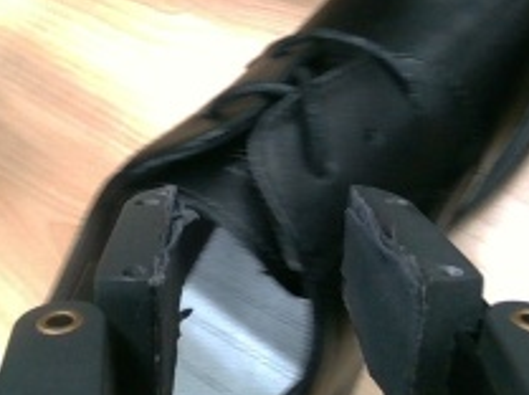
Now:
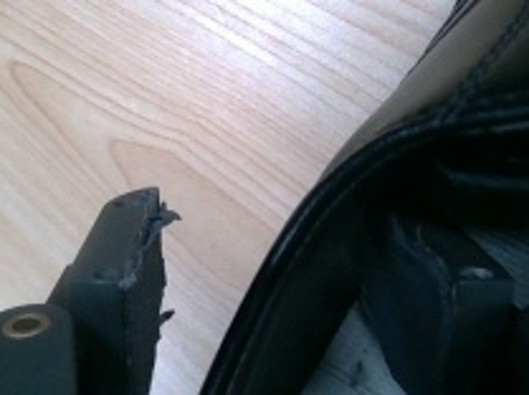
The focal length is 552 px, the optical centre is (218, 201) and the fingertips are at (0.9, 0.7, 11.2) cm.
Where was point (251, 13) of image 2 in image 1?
[142, 137]
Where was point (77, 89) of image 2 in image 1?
[30, 190]
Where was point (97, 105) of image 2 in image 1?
[43, 200]
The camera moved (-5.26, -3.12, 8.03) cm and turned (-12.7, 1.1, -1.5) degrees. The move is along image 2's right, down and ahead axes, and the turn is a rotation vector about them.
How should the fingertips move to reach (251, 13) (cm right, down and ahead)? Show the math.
Same point in image 1: (142, 137)
Lens distortion: small
Corrected for the turn = (142, 137) rotated by (12.7, -1.1, 1.5) degrees = (130, 5)
Shift in x = 130 - 251 = -121 px
Pixels from centre = 130 - 218 = -88 px
Depth = (focal length * move right - pixels from centre * move ahead) / shift = (552 * (-5.26) - (-88) * 8.03) / (-121) = (-2903.52 - (-706.64)) / (-121) = -2196.88 / (-121) = 18.2 cm
Right of the camera = (x - centre x) * depth / focal length = (251 - 218) * 18.2 / 552 = 1.1 cm
Down from the camera = (y - centre y) * depth / focal length = (13 - 201) * 18.2 / 552 = -6.2 cm
From the fingertips = (right, down, depth) - fingertips = (1.1, -6.2, 18.2) - (0.9, 0.7, 11.2) = (0.2, -6.9, 7.0) cm
Would closing now pinch that exact spot? no
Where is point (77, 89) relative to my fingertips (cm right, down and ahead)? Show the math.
Same point in image 1: (30, 190)
Lens distortion: small
Corrected for the turn = (30, 190) rotated by (12.7, -1.1, 1.5) degrees = (14, 59)
Shift in x = 14 - 77 = -63 px
Pixels from centre = 14 - 218 = -204 px
Depth = (focal length * move right - pixels from centre * move ahead) / shift = (552 * (-5.26) - (-204) * 8.03) / (-63) = (-2903.52 - (-1638.12)) / (-63) = -1265.4 / (-63) = 20.1 cm
Right of the camera = (x - centre x) * depth / focal length = (77 - 218) * 20.1 / 552 = -5.1 cm
Down from the camera = (y - centre y) * depth / focal length = (89 - 201) * 20.1 / 552 = -4.1 cm
From the fingertips = (right, down, depth) - fingertips = (-5.1, -4.1, 20.1) - (0.9, 0.7, 11.2) = (-6.0, -4.8, 8.9) cm
Would closing now pinch that exact spot? no
